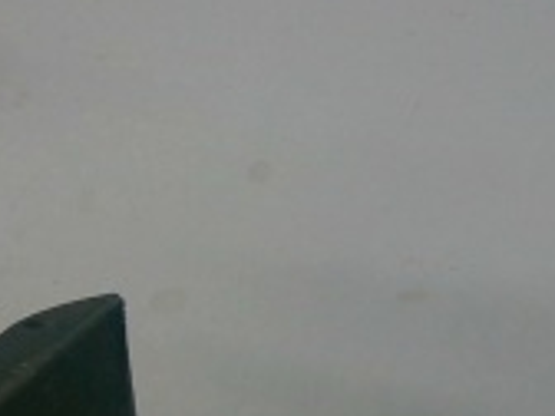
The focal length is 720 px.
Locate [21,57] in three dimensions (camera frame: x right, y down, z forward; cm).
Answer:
(-8.3, -4.9, 26.3)

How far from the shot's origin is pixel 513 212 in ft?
0.551

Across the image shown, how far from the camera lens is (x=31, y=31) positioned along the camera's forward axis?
0.893ft

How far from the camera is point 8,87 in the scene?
25.3cm

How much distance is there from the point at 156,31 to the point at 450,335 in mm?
154

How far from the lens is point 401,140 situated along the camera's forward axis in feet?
0.634

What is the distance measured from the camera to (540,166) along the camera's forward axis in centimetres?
17.5

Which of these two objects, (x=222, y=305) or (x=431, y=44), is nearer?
(x=222, y=305)

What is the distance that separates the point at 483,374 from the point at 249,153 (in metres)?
0.093

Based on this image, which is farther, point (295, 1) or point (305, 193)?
point (295, 1)

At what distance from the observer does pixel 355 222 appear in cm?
17.9

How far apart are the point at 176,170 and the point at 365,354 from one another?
0.270ft

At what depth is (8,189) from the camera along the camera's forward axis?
0.220m

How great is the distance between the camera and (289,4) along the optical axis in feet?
0.813

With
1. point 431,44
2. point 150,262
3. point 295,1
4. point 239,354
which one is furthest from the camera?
point 295,1

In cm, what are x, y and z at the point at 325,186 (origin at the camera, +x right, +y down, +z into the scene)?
(1.3, -0.5, 18.9)

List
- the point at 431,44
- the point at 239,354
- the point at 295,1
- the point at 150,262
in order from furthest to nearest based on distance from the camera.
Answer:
1. the point at 295,1
2. the point at 431,44
3. the point at 150,262
4. the point at 239,354

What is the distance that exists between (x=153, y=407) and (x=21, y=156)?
10.1 cm

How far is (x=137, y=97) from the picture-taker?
23.4 cm

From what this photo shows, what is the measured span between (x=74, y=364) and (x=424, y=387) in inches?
3.35

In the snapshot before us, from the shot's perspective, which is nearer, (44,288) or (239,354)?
(239,354)

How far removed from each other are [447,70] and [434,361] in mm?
95

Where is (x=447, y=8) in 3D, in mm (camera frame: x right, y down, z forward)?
(54, -63, 226)
